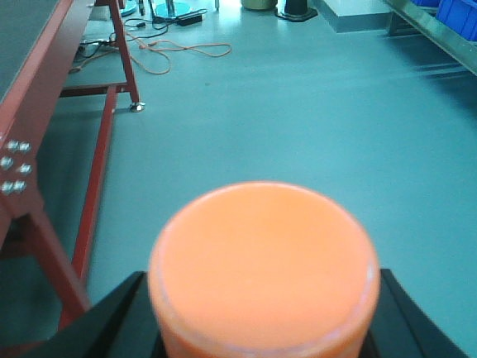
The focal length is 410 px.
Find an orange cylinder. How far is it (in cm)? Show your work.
Position in the image: (265, 265)
Edge pixels: (150, 289), (379, 289)
Apparent size = 379 − 150 = 229 px
Actual size ≈ 4.8 cm
Depth = focal length × actual size ÷ apparent size = 410 × 4.8 ÷ 229 = 8.6 cm
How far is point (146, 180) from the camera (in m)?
1.688
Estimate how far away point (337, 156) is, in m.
1.792
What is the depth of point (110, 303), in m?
0.109
